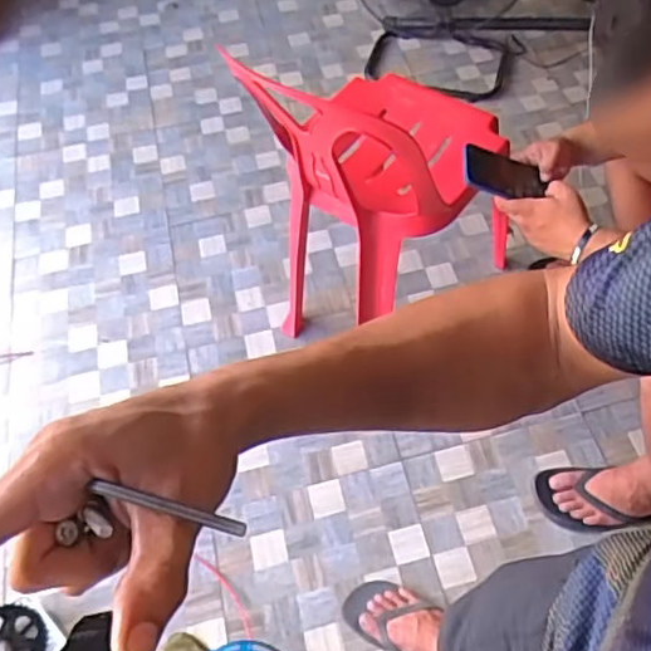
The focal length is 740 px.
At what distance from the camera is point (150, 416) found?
32.8 centimetres

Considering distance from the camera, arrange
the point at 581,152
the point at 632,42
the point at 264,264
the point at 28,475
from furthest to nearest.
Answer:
the point at 264,264 > the point at 581,152 > the point at 632,42 > the point at 28,475

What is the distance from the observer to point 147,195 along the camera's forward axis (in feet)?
6.681

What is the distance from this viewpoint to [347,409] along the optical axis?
0.403 meters

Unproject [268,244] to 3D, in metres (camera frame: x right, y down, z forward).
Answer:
(-0.146, -0.212, 1.916)

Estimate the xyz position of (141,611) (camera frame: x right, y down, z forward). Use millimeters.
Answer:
(-66, 103, 281)

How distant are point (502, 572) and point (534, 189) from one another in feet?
2.091

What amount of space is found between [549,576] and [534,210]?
0.608 metres

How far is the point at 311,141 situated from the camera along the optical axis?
3.966 ft

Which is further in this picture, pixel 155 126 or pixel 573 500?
pixel 155 126

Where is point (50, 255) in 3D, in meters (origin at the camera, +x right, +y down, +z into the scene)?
(-0.707, -0.184, 1.952)

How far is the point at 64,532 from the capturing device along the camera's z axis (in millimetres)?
314

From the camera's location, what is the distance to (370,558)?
1446 millimetres

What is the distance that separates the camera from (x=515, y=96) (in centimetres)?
211.8

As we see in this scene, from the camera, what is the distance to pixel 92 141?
219.9cm

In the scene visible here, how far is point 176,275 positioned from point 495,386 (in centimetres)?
153.0

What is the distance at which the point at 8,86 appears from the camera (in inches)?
92.32

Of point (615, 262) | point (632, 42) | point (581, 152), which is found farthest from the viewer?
point (581, 152)

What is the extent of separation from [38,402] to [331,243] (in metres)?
0.769

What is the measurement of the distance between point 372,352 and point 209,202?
1.678 metres

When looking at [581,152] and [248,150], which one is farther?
[248,150]

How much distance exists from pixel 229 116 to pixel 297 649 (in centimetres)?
147.3
